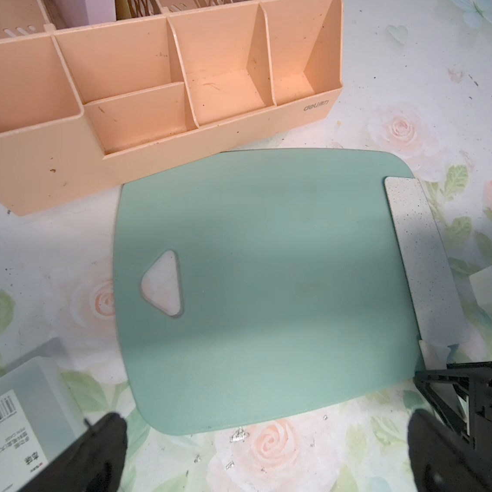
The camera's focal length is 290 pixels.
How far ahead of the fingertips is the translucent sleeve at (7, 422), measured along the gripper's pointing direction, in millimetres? approx. 60 millimetres
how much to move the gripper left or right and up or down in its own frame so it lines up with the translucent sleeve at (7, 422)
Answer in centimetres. left 17.6 centimetres, down 10.2 centimetres
